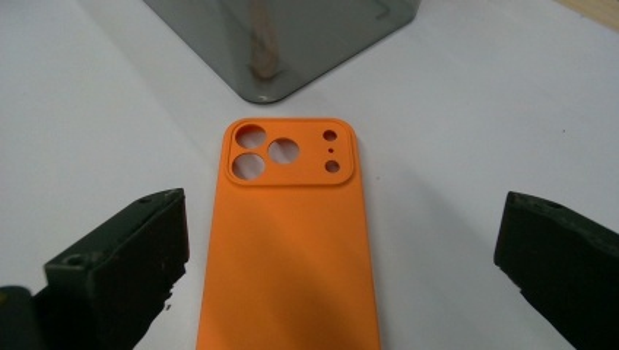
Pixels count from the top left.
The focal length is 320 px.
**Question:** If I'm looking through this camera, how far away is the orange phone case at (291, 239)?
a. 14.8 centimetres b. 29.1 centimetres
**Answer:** a. 14.8 centimetres

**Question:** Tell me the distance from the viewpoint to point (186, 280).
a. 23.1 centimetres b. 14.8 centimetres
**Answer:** b. 14.8 centimetres

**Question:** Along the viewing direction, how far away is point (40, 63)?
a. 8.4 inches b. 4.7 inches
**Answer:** a. 8.4 inches

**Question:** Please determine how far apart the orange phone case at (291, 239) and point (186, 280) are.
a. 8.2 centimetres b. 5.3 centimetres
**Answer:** b. 5.3 centimetres

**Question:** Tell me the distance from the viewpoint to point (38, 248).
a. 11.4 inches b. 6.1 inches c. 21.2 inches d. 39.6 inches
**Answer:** b. 6.1 inches

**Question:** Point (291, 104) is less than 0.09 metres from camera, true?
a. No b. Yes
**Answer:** a. No

